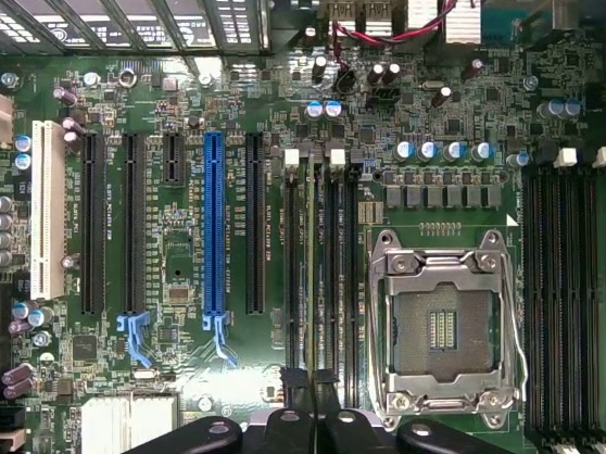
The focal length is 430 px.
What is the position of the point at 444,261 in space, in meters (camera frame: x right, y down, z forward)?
(0.072, 0.017, 0.220)

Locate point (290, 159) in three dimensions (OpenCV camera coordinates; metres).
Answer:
(-0.006, -0.032, 0.202)

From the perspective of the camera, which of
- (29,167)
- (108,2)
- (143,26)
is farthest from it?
(29,167)

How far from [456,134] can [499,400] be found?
13.8 centimetres

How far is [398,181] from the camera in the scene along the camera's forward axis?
22.4 centimetres

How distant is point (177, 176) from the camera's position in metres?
0.21

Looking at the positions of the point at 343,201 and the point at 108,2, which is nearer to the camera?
the point at 108,2

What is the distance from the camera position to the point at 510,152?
0.746 feet

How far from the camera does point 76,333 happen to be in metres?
0.21

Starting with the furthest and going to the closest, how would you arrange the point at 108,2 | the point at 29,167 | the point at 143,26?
the point at 29,167 → the point at 143,26 → the point at 108,2

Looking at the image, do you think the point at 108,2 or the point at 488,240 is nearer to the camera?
the point at 108,2

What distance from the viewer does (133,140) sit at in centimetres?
21.1

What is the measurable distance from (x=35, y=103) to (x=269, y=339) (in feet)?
0.56

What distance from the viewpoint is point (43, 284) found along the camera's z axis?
0.20m

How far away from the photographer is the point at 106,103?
0.21 meters

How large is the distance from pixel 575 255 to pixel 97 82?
265 millimetres

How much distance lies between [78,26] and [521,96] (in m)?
0.22

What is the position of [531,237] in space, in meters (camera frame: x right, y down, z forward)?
(0.118, 0.005, 0.225)

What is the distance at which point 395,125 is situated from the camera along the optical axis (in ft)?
0.73

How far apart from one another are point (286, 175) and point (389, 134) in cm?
5.9

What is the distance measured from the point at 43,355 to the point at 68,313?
25 millimetres

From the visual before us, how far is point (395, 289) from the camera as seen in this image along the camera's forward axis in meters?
0.22

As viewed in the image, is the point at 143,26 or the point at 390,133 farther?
the point at 390,133
